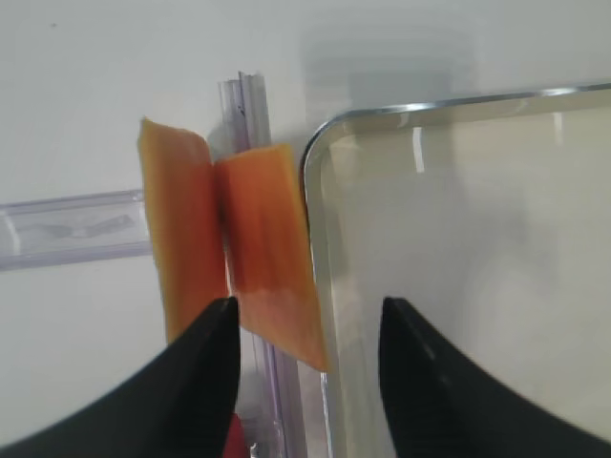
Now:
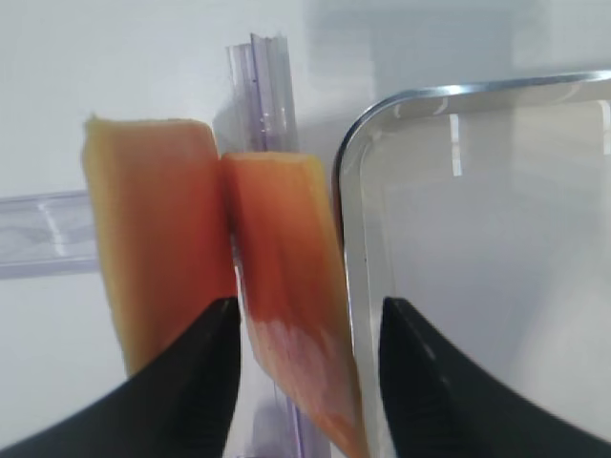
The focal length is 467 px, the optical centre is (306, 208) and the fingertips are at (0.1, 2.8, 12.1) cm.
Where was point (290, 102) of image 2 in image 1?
[267, 122]
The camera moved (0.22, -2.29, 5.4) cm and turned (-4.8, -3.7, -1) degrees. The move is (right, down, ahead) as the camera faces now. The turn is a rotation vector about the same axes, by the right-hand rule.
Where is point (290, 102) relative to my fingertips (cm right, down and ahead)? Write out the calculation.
Same point in image 1: (267, 122)
Lens distortion: small
With the camera's turn undone = (267, 122) rotated by (4.8, 3.7, 1) degrees = (299, 81)
Shift in y = 81 − 102 = -21 px
Pixels from centre = 81 − 208 = -127 px
Depth = (focal length × move down − pixels from centre × move ahead) ÷ shift = (467 × (-2.29) − (-127) × 5.4) ÷ (-21) = (-1069.43 − (-685.8)) ÷ (-21) = -383.63 ÷ (-21) = 18.3 cm
Right of the camera = (x − centre x) × depth ÷ focal length = (290 − 306) × 18.3 ÷ 467 = -0.6 cm
Down from the camera = (y − centre y) × depth ÷ focal length = (102 − 208) × 18.3 ÷ 467 = -4.2 cm
From the fingertips = (right, down, depth) − fingertips = (-0.6, -4.2, 18.3) − (0.1, 2.8, 12.1) = (-0.7, -7.0, 6.2) cm
Would closing now pinch that exact spot? no
